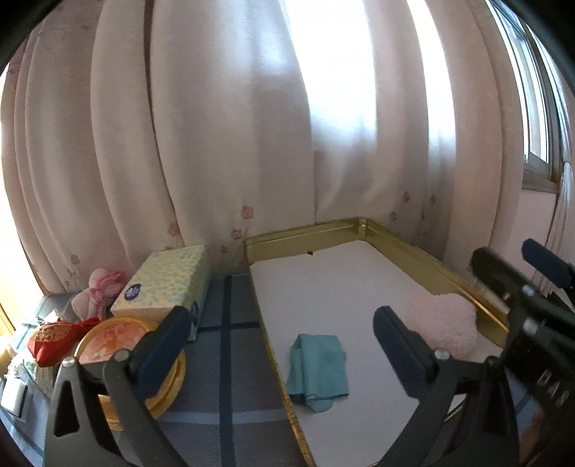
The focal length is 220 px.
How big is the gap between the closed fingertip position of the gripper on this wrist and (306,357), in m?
0.061

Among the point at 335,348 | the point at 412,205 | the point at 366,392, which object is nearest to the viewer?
the point at 366,392

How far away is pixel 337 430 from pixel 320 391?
0.115 feet

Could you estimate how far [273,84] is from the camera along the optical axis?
20.0cm

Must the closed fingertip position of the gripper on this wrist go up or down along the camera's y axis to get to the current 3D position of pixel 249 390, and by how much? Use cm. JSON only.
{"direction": "down", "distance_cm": 8.6}

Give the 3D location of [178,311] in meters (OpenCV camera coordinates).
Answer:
(-0.050, 0.032, 0.095)

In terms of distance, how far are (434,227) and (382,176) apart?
0.546 feet

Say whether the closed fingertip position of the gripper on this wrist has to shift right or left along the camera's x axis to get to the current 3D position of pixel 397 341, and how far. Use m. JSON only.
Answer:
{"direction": "right", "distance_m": 0.049}

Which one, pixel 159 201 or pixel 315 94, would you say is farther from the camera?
pixel 159 201

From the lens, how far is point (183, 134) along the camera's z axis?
0.712 feet

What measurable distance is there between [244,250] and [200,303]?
0.291 ft

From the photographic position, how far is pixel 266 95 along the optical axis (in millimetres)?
205

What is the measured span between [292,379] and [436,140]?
14.70 inches

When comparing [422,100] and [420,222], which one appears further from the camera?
[420,222]

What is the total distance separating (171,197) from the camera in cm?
25.4

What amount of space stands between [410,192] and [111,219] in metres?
0.448

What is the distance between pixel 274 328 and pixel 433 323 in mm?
150

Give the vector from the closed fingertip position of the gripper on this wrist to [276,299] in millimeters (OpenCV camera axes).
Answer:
(-6, 27, 119)

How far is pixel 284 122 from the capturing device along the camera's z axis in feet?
0.744

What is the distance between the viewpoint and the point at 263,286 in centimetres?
27.1

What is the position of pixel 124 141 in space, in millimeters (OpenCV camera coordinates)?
(-196, -130, 196)

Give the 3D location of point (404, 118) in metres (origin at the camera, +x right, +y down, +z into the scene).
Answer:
(0.165, -0.173, 0.224)

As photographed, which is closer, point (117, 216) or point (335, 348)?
point (335, 348)

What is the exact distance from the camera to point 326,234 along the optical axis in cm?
33.0

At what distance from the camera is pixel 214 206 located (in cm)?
27.4

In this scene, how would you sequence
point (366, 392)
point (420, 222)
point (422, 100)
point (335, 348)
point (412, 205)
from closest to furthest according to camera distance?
1. point (366, 392)
2. point (335, 348)
3. point (422, 100)
4. point (412, 205)
5. point (420, 222)

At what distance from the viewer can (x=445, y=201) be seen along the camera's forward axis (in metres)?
0.309
